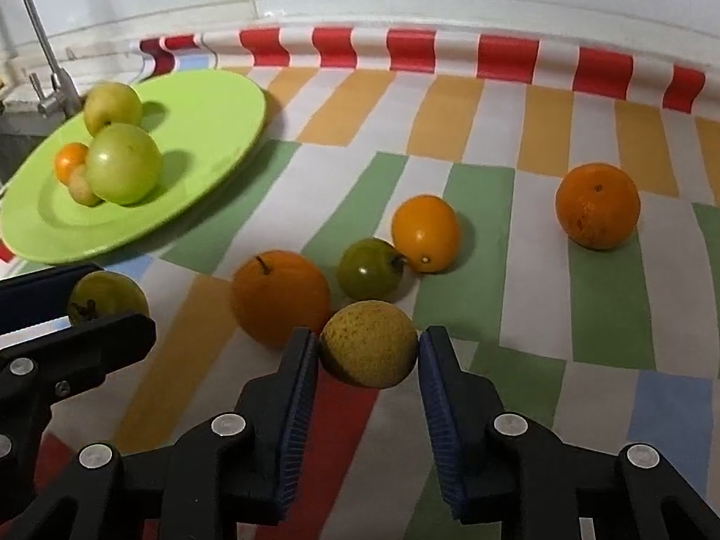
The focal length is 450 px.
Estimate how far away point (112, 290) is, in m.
0.129
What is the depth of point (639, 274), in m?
0.187
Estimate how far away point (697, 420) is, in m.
0.130
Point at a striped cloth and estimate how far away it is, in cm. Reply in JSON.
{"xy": [635, 343], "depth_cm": 16.2}
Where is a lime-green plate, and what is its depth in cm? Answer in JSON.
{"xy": [205, 118], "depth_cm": 32.1}
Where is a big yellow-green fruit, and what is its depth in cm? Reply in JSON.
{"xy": [370, 340], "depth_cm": 11.3}
